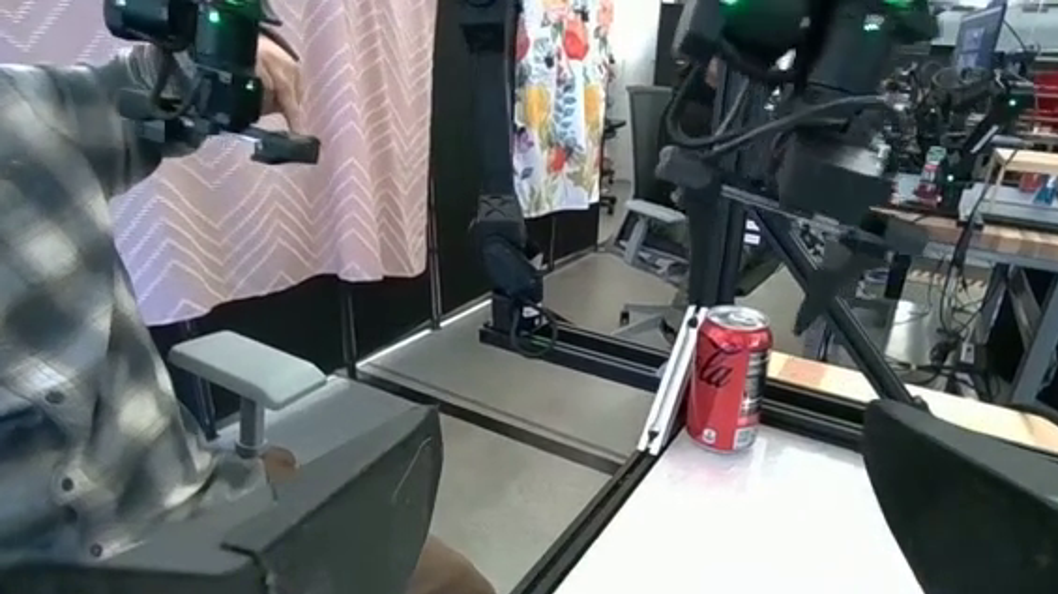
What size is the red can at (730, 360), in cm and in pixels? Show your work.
Real span ~ 12.8 cm
Edge pixels: (716, 451), (739, 308)
Span in pixels = sqrt((739 - 716)**2 + (451 - 308)**2) = 145 px
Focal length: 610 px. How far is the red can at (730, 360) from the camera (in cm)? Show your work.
Depth = focal length * real span / span in pixels = 610 * 12.8 / 145 = 53.8 cm
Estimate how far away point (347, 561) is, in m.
0.075
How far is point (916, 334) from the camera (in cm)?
276.1
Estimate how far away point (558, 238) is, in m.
3.537
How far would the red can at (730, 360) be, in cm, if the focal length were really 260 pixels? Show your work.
Depth = focal length * real span / span in pixels = 260 * 12.8 / 145 = 23.0 cm
